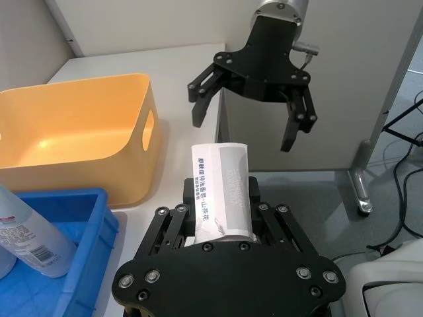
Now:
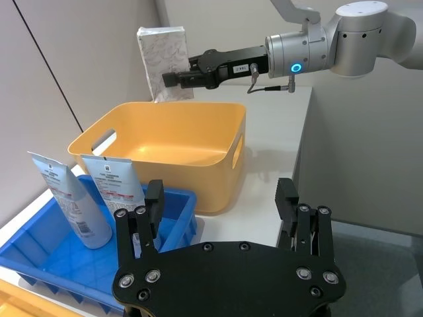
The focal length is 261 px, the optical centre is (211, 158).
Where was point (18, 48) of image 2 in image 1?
out of view
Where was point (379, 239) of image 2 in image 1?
[309, 179]
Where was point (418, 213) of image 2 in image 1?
[337, 150]
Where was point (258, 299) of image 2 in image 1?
on the gripper
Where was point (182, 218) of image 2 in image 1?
[93, 220]
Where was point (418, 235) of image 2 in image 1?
[339, 169]
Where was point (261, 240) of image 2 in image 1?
hidden
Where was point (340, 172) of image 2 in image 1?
[267, 126]
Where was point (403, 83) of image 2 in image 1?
[309, 29]
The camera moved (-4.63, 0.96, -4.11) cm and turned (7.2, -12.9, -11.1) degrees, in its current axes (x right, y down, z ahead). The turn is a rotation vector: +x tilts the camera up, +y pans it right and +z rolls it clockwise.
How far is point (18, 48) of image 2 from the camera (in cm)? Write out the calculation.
Same point in image 1: out of view, so can't triangulate
Estimated depth ≈ 44.0 cm
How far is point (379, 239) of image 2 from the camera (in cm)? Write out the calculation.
Same point in image 1: (309, 179)
Lens distortion: small
Without the rotation = (309, 179) rotated by (-7.2, 12.9, 11.1) degrees = (376, 245)
Shift in y = 245 − 239 = 6 px, too small to triangulate
Estimated depth ≈ 117.4 cm
